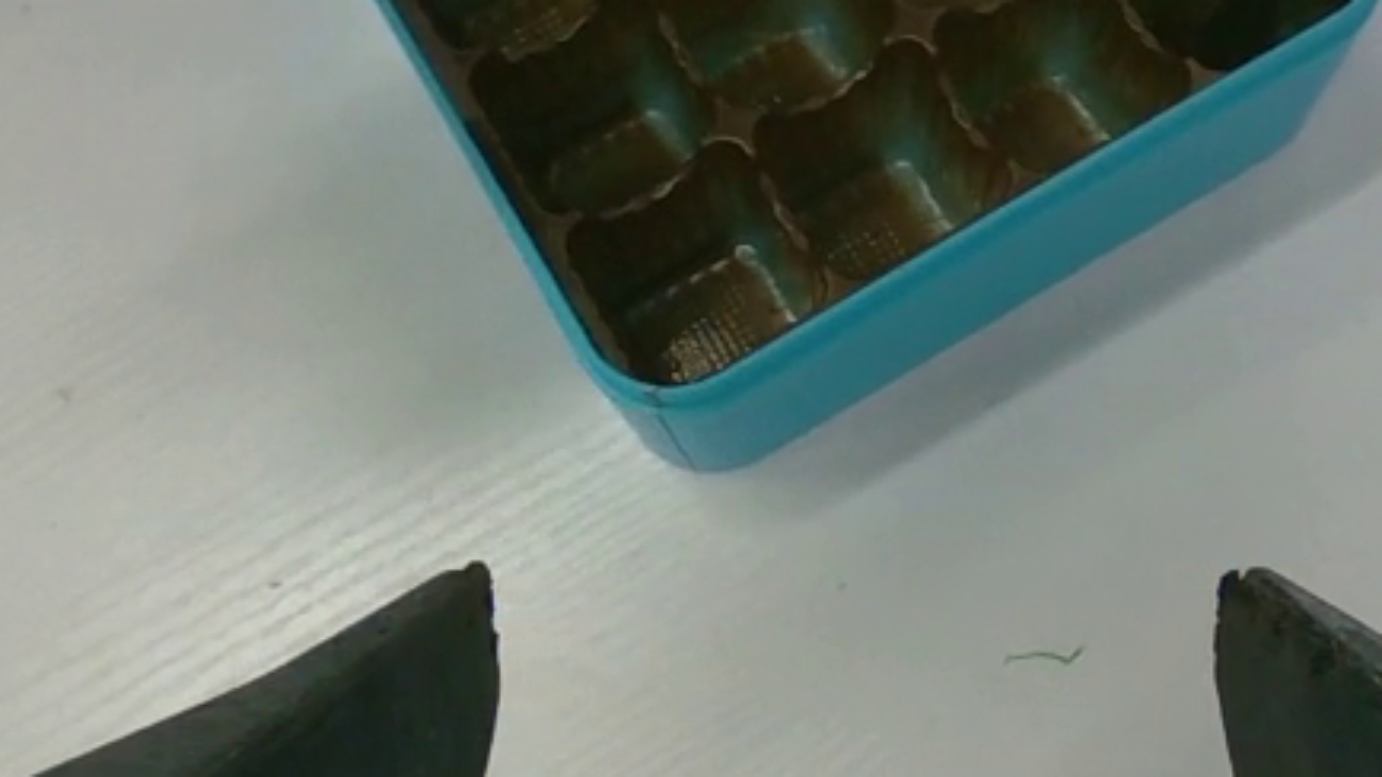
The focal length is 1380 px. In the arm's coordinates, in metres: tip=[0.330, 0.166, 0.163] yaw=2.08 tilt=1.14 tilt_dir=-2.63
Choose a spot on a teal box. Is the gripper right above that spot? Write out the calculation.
Teal box: pixel (727, 132)
Spot straight below the gripper: (859, 698)
Gap right in the image ≈ -0.026 m
Gap up in the image ≈ 0.110 m
Image right, in the arm's axes = (cos(yaw), sin(yaw)) = (cos(2.08), sin(2.08)) = (-0.487, 0.873)
Image up, in the arm's axes = (-sin(yaw), cos(yaw)) = (-0.873, -0.487)
Move = gap right · image right + gap up · image up = -0.026 · (-0.487, 0.873) + 0.110 · (-0.873, -0.487) = (-0.083, -0.076) m
New position = tip + move = (0.330, 0.166) + (-0.083, -0.076) = (0.247, 0.090) m
Length of the move = √((-0.083)² + (-0.076)²) = 0.113 m
Lined up (within 0.02 m)? 0.113 ≥ 0.02, so no
